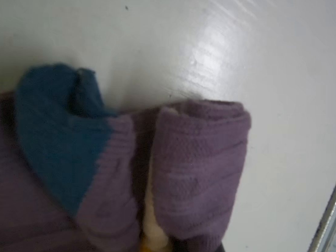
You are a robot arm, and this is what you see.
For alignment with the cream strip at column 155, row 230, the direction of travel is left.
